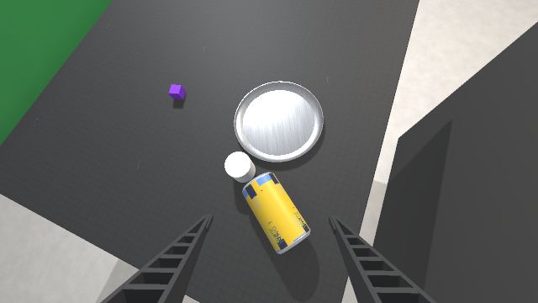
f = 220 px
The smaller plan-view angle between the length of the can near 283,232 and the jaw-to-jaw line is 57 degrees.
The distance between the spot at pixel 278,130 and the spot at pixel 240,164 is 12 centimetres.
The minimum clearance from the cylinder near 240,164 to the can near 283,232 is 2 centimetres.
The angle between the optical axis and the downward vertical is 20 degrees.
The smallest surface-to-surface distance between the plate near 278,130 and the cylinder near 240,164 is 1 centimetre.
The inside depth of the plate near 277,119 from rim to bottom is 1 centimetre.
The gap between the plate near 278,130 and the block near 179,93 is 14 centimetres.
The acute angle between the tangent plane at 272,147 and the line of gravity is 90 degrees.
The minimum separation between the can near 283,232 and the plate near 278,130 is 3 centimetres.
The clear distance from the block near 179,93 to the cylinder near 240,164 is 21 centimetres.
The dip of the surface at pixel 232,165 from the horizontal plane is 0 degrees.
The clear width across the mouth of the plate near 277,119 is 18 centimetres.
